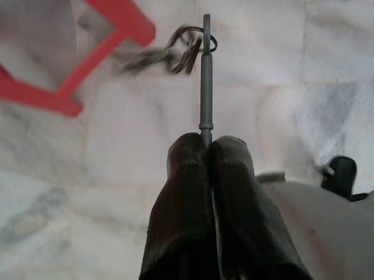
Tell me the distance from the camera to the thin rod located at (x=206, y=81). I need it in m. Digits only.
0.104
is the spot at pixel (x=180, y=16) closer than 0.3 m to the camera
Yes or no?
no
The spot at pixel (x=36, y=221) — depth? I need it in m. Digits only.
0.715
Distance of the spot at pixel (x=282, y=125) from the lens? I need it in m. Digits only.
0.628
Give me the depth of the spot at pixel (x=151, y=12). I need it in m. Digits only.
0.628
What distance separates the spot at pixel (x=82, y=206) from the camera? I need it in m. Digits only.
0.693
